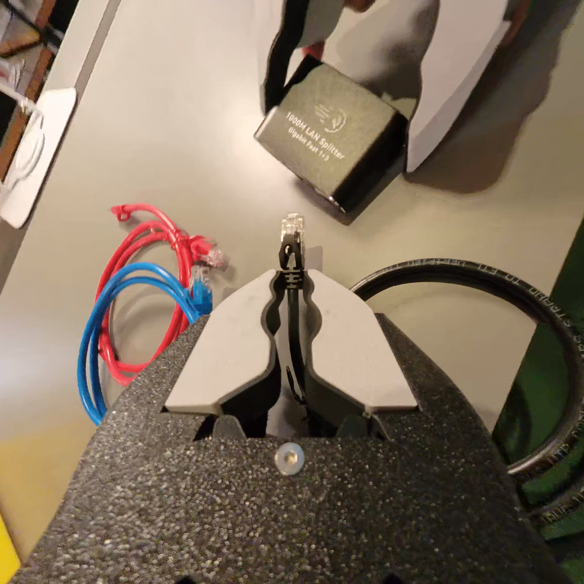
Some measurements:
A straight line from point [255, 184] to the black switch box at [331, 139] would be 0.076 meters long.
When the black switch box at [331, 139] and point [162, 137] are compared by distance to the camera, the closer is the black switch box at [331, 139].
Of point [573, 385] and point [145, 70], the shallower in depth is point [573, 385].
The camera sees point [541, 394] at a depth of 0.096 meters.
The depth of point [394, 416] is 0.061 meters.
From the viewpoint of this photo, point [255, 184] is 0.186 meters away.
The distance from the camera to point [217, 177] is 0.206 meters.
